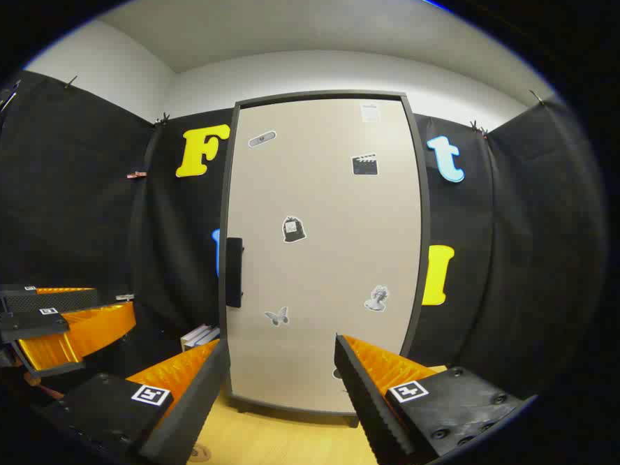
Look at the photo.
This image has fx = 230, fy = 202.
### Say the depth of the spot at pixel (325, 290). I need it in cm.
approximately 36.1 centimetres

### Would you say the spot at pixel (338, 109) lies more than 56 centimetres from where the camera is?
nope

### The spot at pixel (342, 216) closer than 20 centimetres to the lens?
nope

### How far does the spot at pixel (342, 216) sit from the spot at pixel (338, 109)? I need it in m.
approximately 0.242 metres

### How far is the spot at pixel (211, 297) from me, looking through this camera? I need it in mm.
approximately 860 millimetres

